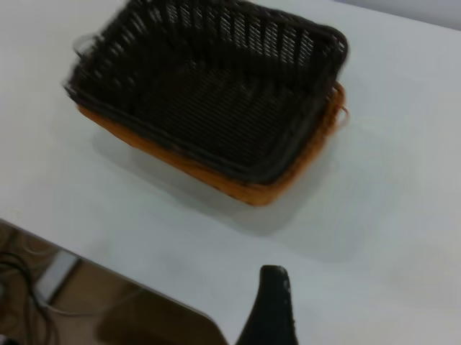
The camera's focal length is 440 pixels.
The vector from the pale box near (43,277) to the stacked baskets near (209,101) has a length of eighty-nine centimetres.
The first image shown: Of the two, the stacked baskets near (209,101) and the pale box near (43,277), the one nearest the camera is the stacked baskets.
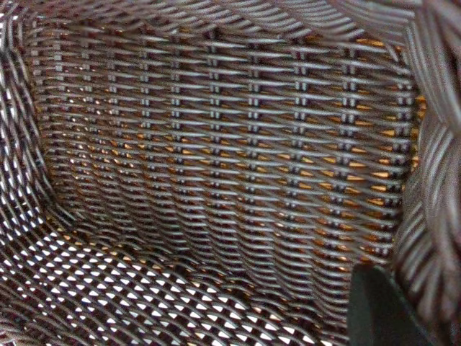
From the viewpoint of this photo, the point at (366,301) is ten centimetres away.
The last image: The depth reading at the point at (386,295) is ten centimetres.
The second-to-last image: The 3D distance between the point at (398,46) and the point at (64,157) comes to fifty-one centimetres.
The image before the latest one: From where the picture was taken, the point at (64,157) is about sixty centimetres away.
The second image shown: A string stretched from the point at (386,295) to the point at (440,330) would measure two centimetres.
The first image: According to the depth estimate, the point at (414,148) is fifty-six centimetres from the camera.
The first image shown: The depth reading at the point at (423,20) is seventy centimetres.
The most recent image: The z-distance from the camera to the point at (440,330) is eleven centimetres.
